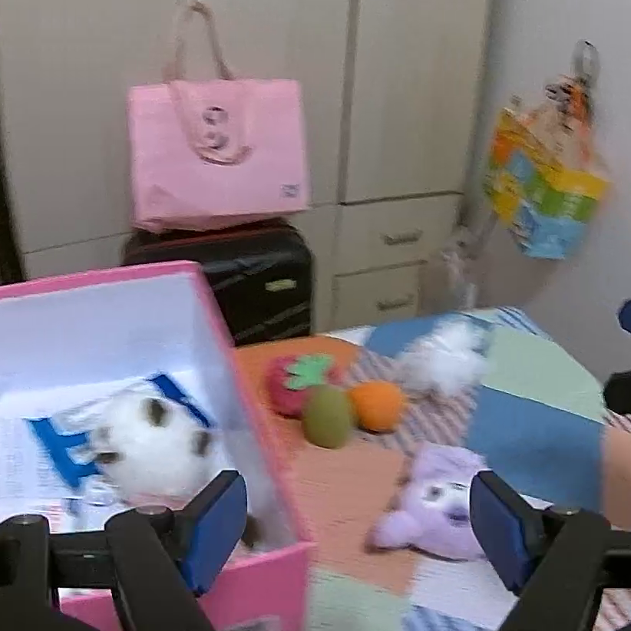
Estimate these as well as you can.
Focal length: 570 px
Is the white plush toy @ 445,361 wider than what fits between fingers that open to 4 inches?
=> no
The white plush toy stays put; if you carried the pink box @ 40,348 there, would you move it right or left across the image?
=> right
